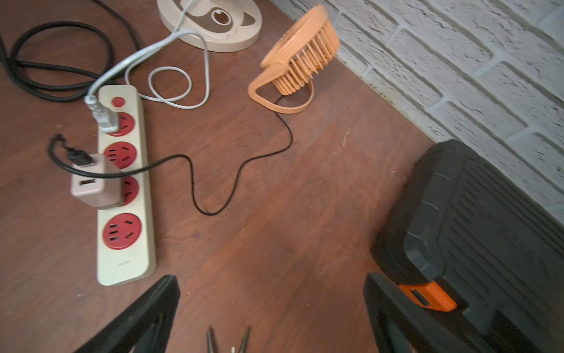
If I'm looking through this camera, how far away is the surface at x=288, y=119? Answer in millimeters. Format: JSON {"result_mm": 380}
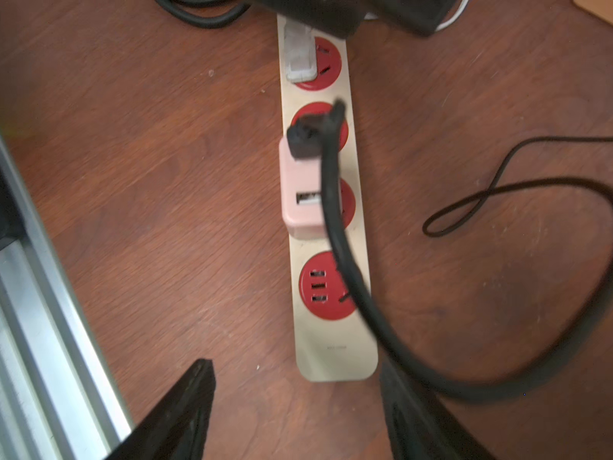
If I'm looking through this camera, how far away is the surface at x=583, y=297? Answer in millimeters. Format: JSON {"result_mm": 175}
